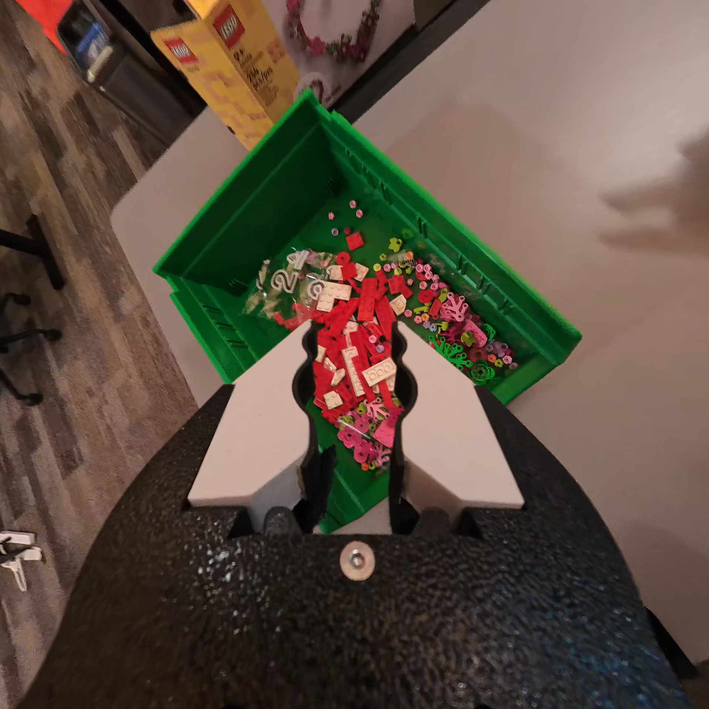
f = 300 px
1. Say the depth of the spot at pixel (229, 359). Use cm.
~26.6 cm
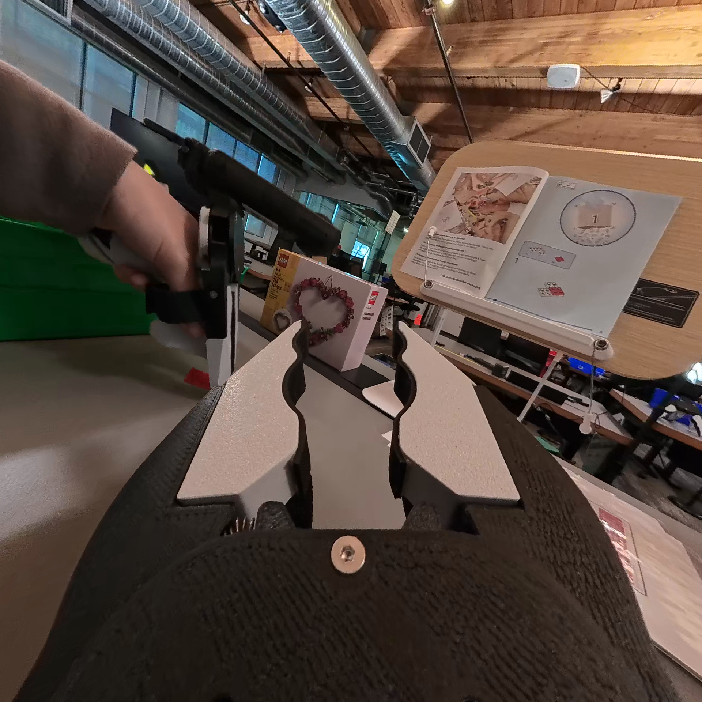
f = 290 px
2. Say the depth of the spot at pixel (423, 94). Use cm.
~393.9 cm
